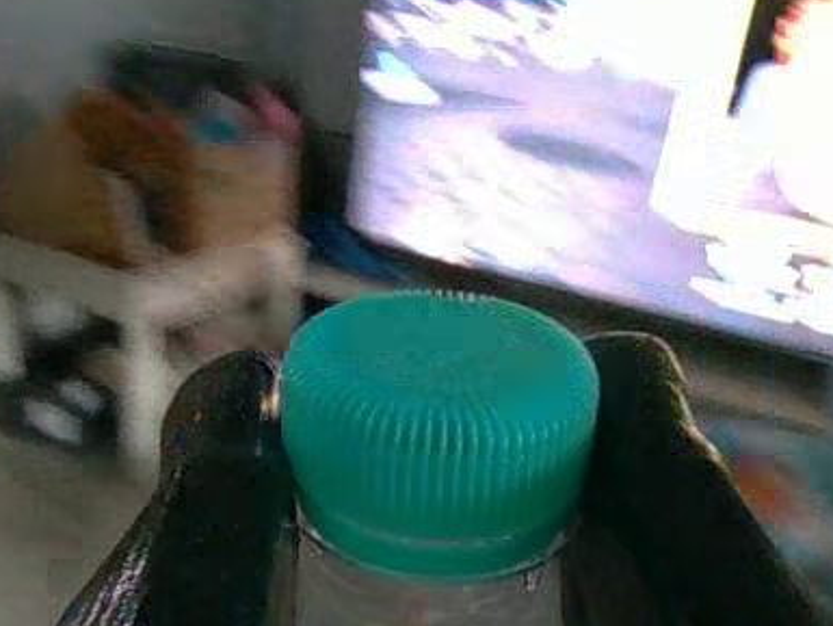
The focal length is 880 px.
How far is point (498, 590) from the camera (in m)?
0.083
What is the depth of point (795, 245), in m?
1.471
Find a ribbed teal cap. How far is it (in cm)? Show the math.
Location: (438, 408)
Edge pixels: (284, 435), (591, 435)
Size in the image = 591 - 284 = 307 px
True size ≈ 2.7 cm
Distance = focal length · true size / size in the image = 880 · 2.7 / 307 = 7.7 cm
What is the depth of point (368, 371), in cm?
7.9
